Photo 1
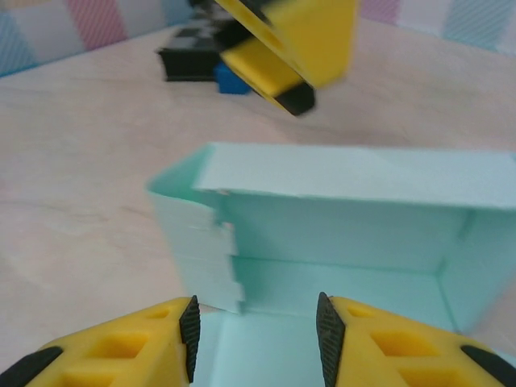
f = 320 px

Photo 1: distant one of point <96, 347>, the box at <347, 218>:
box at <347, 218>
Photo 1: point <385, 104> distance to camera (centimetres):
37.5
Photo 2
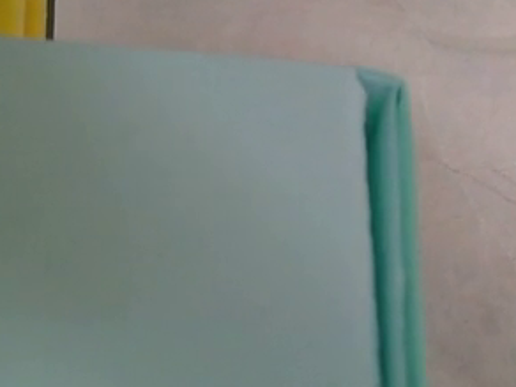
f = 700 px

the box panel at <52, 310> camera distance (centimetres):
5.0
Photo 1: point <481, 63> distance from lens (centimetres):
43.0
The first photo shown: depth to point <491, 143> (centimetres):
31.0
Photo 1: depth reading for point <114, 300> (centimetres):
22.1
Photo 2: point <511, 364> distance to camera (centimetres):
14.7
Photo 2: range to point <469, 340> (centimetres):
15.0
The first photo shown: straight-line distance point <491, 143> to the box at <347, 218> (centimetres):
22.4
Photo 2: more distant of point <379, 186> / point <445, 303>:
point <445, 303>
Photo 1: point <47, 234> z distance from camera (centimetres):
26.8
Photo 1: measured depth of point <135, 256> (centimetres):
24.6
